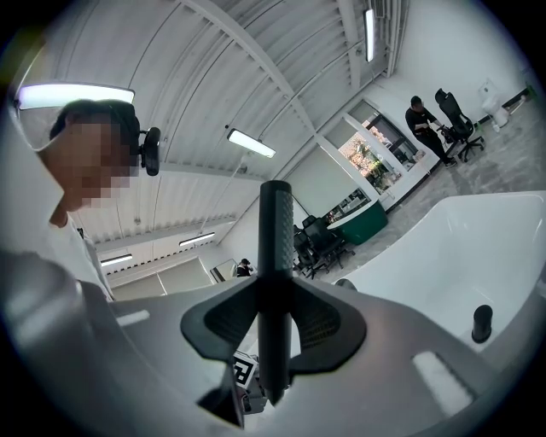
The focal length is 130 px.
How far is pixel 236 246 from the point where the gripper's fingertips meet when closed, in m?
4.936

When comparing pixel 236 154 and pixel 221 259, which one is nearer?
pixel 236 154

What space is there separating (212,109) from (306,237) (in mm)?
2641

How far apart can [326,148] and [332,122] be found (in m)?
0.703

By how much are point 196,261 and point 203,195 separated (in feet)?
9.969

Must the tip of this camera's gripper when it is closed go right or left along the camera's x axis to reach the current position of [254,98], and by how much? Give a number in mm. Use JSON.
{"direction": "left", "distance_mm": 328}

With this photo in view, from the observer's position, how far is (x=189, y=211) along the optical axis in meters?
2.702

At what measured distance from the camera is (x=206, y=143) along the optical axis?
1.669 m

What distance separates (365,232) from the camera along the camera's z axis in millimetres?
2236

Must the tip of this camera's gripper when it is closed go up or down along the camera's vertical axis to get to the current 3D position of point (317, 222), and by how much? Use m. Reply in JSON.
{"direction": "down", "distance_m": 0.101}

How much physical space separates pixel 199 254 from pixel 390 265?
524.8 cm

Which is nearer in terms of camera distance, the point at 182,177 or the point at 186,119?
the point at 186,119

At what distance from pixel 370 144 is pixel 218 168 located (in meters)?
3.527

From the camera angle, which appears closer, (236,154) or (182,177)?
(182,177)

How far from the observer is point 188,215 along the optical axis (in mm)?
2757

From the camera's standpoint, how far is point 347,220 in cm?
237.8

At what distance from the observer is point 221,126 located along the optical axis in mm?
1591

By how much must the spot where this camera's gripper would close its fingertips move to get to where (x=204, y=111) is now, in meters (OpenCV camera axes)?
(-0.925, -1.377, 1.131)

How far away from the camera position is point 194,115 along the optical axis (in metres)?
1.199

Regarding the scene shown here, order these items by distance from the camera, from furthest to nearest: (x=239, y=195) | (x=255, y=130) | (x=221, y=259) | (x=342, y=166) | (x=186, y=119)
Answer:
1. (x=221, y=259)
2. (x=239, y=195)
3. (x=342, y=166)
4. (x=255, y=130)
5. (x=186, y=119)

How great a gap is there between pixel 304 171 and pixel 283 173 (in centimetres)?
61.3

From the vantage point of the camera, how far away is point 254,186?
3720 mm

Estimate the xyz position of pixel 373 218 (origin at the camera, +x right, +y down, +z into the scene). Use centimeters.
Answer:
(186.3, 7.5, 215.5)

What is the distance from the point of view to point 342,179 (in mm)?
3010

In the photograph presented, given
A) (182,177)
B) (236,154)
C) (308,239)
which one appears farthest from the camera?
(308,239)

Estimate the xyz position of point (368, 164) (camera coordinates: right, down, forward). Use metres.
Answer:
(2.226, -1.246, 2.643)

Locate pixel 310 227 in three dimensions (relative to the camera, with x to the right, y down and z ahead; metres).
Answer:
(0.696, 0.263, 2.667)
